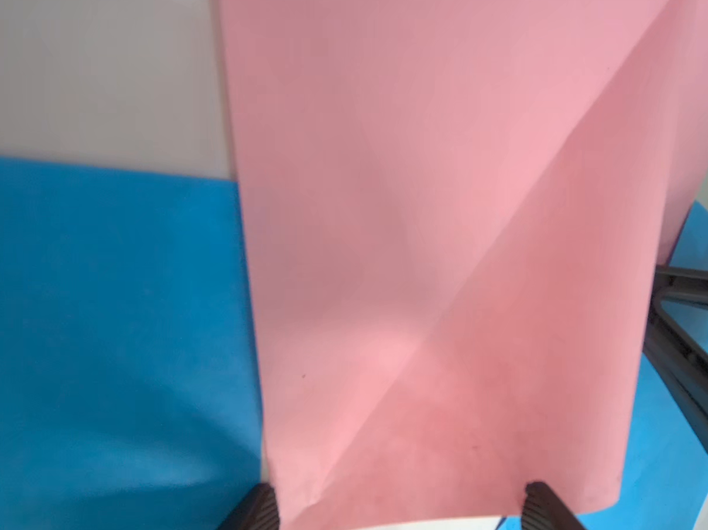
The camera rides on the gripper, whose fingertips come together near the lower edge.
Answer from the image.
finger alignment to the pink sheet near (484, 103):
Right by 0.017 m, then up by 0.082 m.
finger alignment to the half-hidden bright blue paper sheet near (59, 393):
Left by 0.058 m, then up by 0.043 m.
estimated depth of the half-hidden bright blue paper sheet near (59, 393):
0.066 m.
